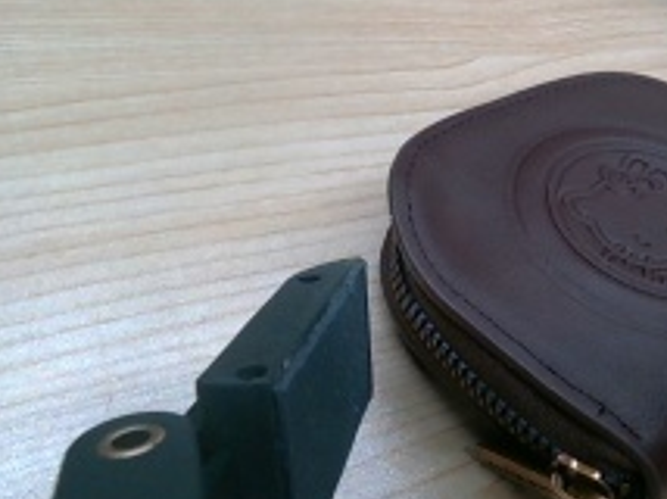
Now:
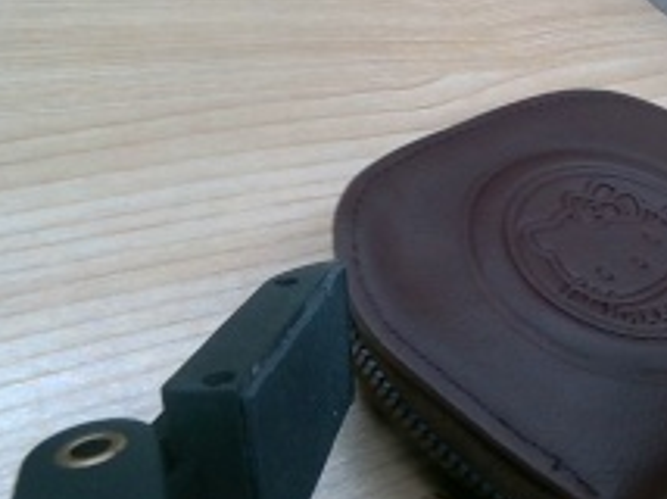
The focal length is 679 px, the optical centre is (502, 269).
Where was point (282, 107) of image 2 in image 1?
[322, 81]
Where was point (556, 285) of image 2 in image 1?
[596, 249]
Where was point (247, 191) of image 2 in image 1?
[291, 159]
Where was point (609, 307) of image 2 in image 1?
[646, 271]
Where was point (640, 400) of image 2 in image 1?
out of view
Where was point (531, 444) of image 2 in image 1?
[577, 391]
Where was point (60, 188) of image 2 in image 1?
[114, 149]
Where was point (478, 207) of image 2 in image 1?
[521, 175]
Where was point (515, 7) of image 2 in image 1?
out of view
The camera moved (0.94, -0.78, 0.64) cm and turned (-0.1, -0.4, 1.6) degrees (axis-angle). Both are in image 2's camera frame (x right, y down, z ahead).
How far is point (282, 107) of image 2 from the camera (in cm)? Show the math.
In image 1: (322, 81)
Lens distortion: small
With the camera's turn undone = (322, 81) rotated by (0.1, 0.4, -1.6) degrees = (322, 85)
Disparity in x = 322 - 282 = 40 px
Pixels from centre = 322 - 502 = -180 px
Depth = (focal length × move right - pixels from centre × move ahead) / disparity = (679 × 0.94 - (-180) × 0.64) / 40 = (638.26 - (-115.2)) / 40 = 753.46 / 40 = 18.8 cm
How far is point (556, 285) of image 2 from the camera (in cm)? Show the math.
In image 1: (596, 249)
Lens distortion: small
With the camera's turn undone = (596, 249) rotated by (0.1, 0.4, -1.6) degrees = (600, 245)
Disparity in x = 600 - 556 = 44 px
Pixels from centre = 600 - 502 = 98 px
Depth = (focal length × move right - pixels from centre × move ahead) / disparity = (679 × 0.94 - 98 × 0.64) / 44 = (638.26 - 62.72) / 44 = 575.54 / 44 = 13.1 cm
